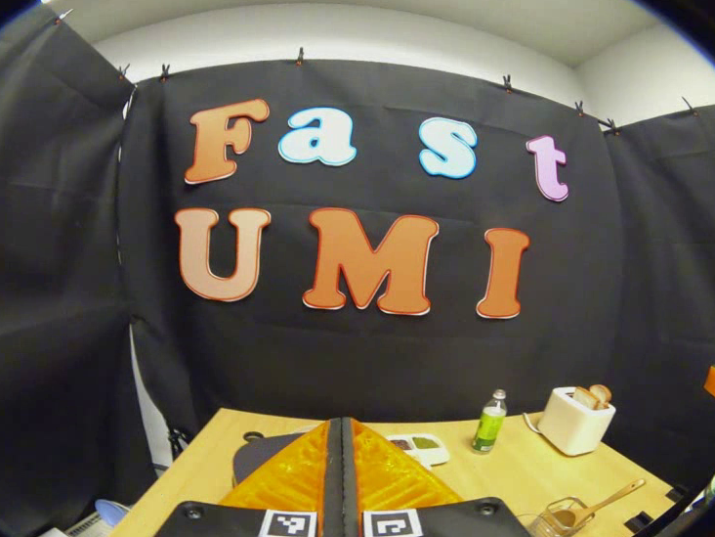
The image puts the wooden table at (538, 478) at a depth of 18 inches.
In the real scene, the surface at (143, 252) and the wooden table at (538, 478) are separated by 51 inches, point to point.
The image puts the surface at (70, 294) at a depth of 23 inches.
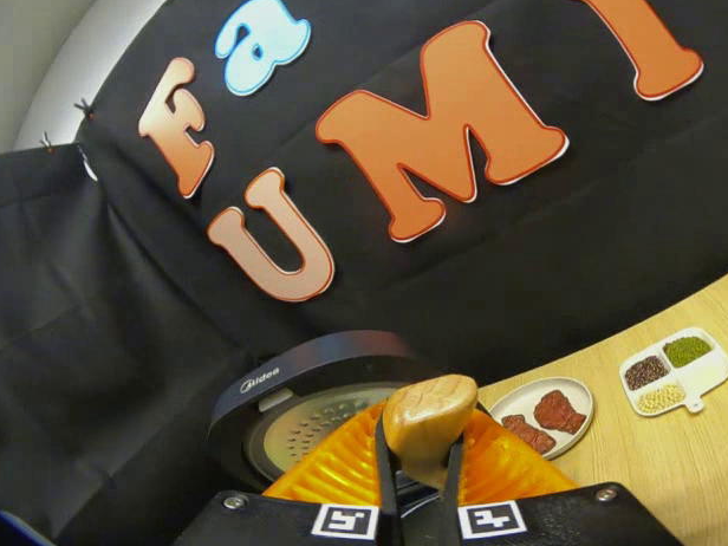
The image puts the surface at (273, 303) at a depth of 39 inches.
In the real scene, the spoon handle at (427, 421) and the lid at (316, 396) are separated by 6 inches, point to point.
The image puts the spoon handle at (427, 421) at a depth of 4 inches.
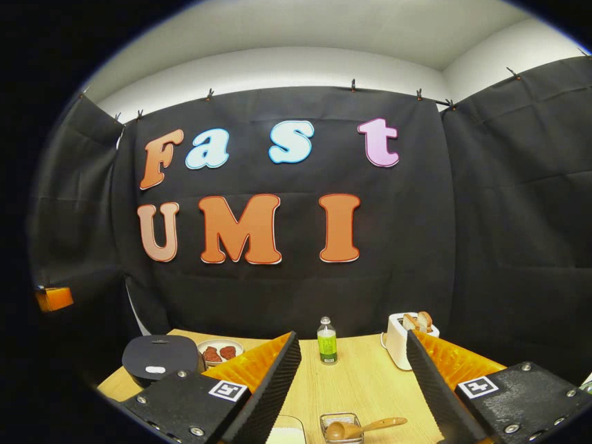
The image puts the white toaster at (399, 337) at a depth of 20 inches.
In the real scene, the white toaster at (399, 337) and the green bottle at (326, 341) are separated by 9 inches, point to point.
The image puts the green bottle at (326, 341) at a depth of 24 inches.
